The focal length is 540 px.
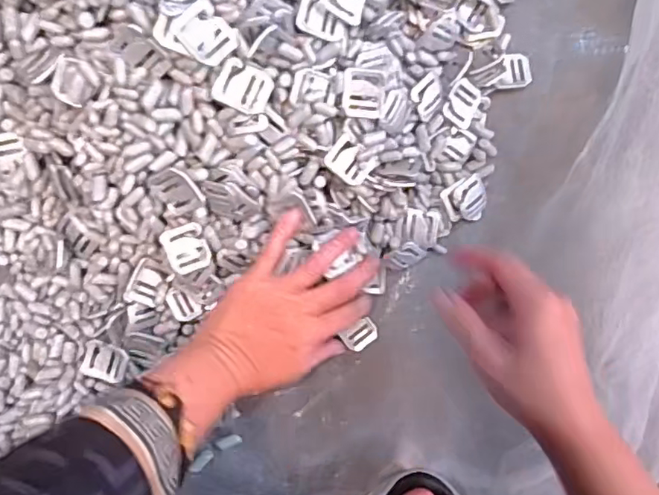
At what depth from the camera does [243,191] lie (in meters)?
0.39

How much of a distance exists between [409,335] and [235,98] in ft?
0.81

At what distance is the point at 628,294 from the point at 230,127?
33.0 cm

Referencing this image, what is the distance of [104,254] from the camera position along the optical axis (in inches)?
16.85

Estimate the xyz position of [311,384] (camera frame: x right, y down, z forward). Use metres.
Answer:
(-0.015, 0.121, 0.477)

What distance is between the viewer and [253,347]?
0.40 meters

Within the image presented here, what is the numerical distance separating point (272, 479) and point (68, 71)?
1.173 ft

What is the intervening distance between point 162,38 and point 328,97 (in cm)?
11.9

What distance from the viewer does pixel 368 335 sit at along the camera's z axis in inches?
18.73

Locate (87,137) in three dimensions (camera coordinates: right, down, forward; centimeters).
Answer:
(-16.4, -7.5, 37.4)

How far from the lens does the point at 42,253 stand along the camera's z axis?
17.02 inches

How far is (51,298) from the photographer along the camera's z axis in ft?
1.45

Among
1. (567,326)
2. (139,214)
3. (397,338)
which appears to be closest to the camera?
(567,326)

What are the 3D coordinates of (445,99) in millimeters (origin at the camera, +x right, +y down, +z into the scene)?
(95, -120, 434)

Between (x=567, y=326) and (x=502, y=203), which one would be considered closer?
(x=567, y=326)

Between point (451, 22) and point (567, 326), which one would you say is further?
point (451, 22)

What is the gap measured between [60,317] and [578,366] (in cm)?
38.3

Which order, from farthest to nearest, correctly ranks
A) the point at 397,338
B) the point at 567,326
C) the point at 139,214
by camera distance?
1. the point at 397,338
2. the point at 139,214
3. the point at 567,326

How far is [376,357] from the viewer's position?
0.47 meters

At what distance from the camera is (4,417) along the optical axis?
43.3 centimetres

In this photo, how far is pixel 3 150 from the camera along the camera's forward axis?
16.23 inches
